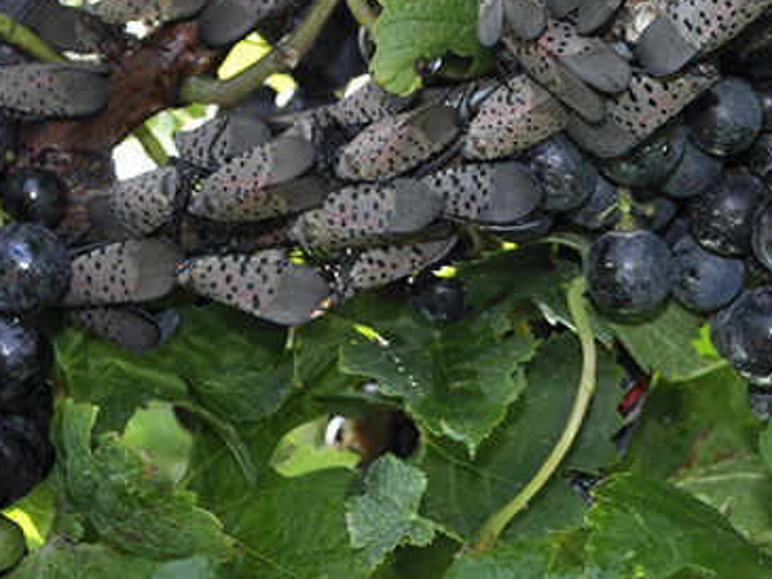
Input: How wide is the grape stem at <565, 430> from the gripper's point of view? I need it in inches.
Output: 0.1 in.
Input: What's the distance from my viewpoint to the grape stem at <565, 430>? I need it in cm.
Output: 32.7 cm.
